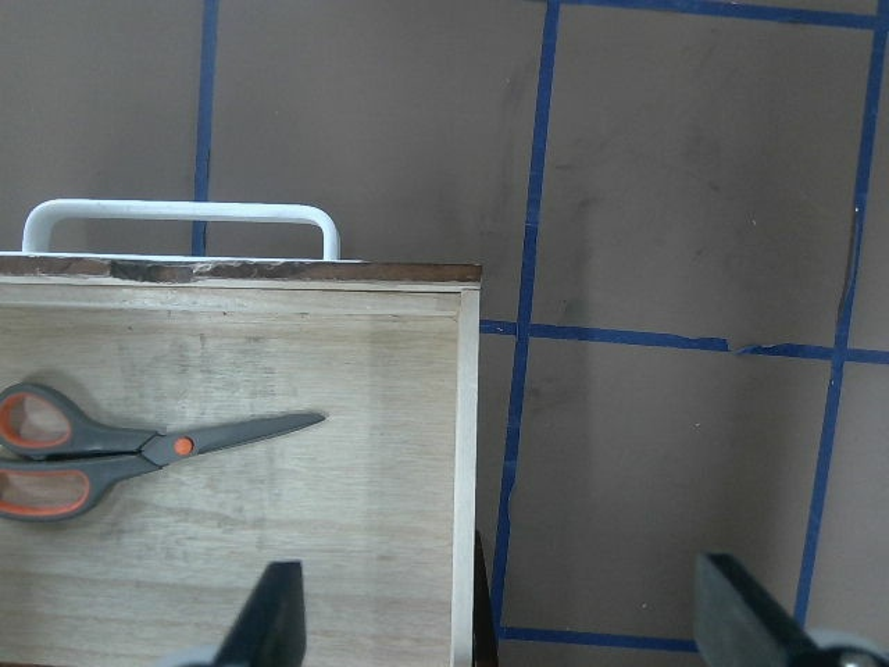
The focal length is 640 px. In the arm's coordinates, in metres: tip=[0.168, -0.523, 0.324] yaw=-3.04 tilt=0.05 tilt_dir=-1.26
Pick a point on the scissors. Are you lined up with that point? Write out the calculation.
Scissors: pixel (78, 457)
Spot straight below the gripper: (475, 432)
Gap right in the image ~ -0.223 m
Gap up in the image ~ -0.016 m
Image right, in the arm's axes = (cos(yaw), sin(yaw)) = (cos(-3.04), sin(-3.04)) = (-0.995, -0.101)
Image up, in the arm's axes = (-sin(yaw), cos(yaw)) = (0.101, -0.995)
Move = gap right * image right + gap up * image up = -0.223 * (-0.995, -0.101) + (-0.016) * (0.101, -0.995) = (0.220, 0.038) m
New position = tip + move = (0.168, -0.523) + (0.220, 0.038) = (0.388, -0.485) m
Length of the move = sqrt(0.220**2 + 0.038**2) = 0.223 m
Lined up (within 0.02 m)? 0.223 >= 0.02, so no
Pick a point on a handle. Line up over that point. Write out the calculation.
Handle: pixel (50, 211)
Spot straight below the gripper: (475, 432)
Gap right in the image ~ -0.224 m
Gap up in the image ~ 0.119 m
Image right, in the arm's axes = (cos(yaw), sin(yaw)) = (cos(-3.04), sin(-3.04)) = (-0.995, -0.101)
Image up, in the arm's axes = (-sin(yaw), cos(yaw)) = (0.101, -0.995)
Move = gap right * image right + gap up * image up = -0.224 * (-0.995, -0.101) + 0.119 * (0.101, -0.995) = (0.235, -0.096) m
New position = tip + move = (0.168, -0.523) + (0.235, -0.096) = (0.403, -0.619) m
Length of the move = sqrt(0.235**2 + (-0.096)**2) = 0.254 m
Lined up already (within 0.02 m)? 0.254 >= 0.02, so no
